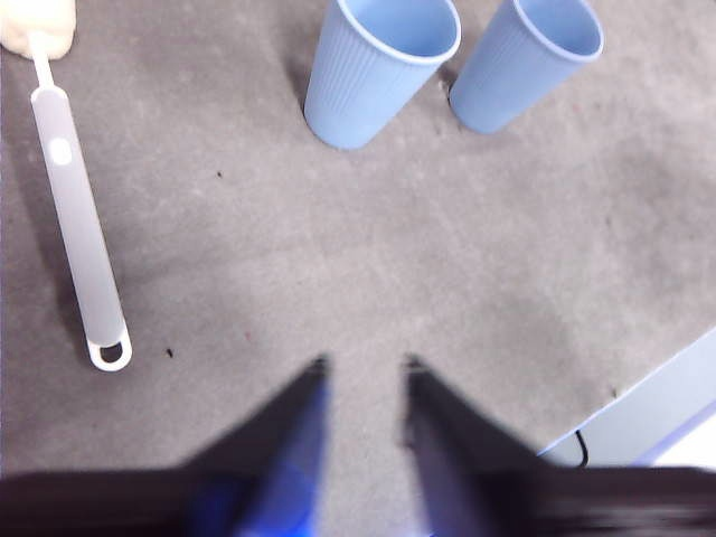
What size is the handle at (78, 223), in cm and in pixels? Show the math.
Real size ~ 16.6 cm
Edge pixels: (44, 85), (115, 370)
Apparent size = sqrt((115 - 44)**2 + (370 - 85)**2) = 294 px
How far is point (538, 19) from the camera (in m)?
0.41
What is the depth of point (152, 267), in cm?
29.3
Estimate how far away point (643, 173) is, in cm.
52.5
